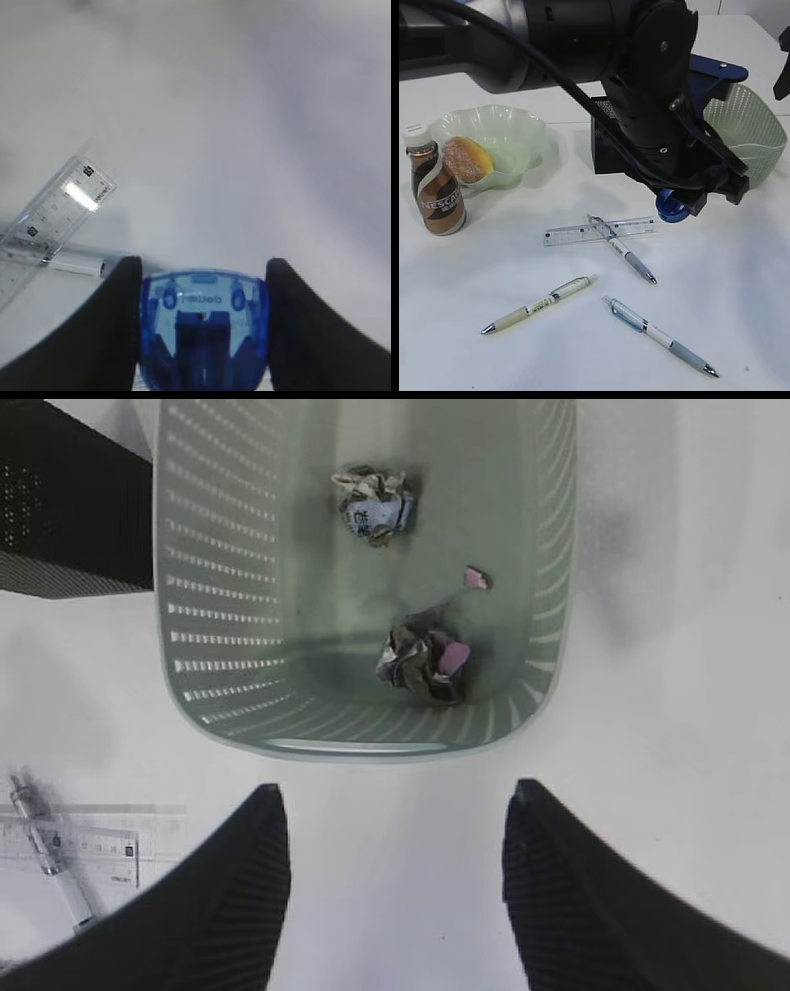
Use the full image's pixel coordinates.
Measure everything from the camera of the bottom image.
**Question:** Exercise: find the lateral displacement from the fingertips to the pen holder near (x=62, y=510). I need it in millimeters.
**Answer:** 142 millimeters to the left

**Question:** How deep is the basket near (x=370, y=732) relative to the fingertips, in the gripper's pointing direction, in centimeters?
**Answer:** 11.6 centimeters

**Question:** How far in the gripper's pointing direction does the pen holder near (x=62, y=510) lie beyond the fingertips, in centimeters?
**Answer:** 18.1 centimeters

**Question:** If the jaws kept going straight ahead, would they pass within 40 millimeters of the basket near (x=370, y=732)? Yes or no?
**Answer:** no

